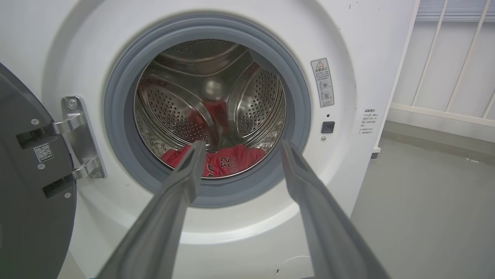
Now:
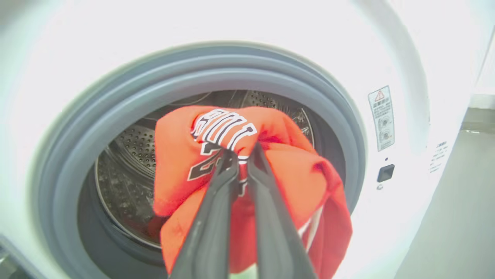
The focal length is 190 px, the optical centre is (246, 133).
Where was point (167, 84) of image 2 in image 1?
[183, 29]
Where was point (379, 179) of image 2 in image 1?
[322, 131]
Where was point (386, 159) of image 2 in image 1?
[327, 115]
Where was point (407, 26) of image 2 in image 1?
[331, 15]
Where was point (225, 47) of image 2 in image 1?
[218, 13]
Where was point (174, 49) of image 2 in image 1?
[190, 10]
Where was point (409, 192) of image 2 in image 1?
[346, 146]
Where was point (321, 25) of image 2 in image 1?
[277, 9]
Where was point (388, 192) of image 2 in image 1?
[331, 144]
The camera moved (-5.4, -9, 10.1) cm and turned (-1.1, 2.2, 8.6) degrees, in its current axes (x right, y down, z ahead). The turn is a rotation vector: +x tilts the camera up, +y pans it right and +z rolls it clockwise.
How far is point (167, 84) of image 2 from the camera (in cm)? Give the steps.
In image 1: (183, 29)
Lens distortion: small
Corrected for the turn = (183, 29) rotated by (1.1, -2.2, -8.6) degrees = (159, 34)
Shift in y = 34 − 84 = -50 px
Pixels from centre = 34 − 133 = -99 px
Depth = (focal length × move down − pixels from centre × move ahead) / shift = (190 × (-9) − (-99) × 10.1) / (-50) = (-1710 − (-999.9)) / (-50) = -710.1 / (-50) = 14.2 cm
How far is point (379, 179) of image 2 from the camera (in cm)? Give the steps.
In image 1: (322, 131)
Lens distortion: small
Corrected for the turn = (322, 131) rotated by (1.1, -2.2, -8.6) degrees = (312, 117)
Shift in x = 312 − 379 = -67 px
Pixels from centre = 312 − 246 = 66 px
Depth = (focal length × move right − pixels from centre × move ahead) / shift = (190 × (-5.4) − 66 × 10.1) / (-67) = (-1026 − 666.6) / (-67) = -1692.6 / (-67) = 25.3 cm
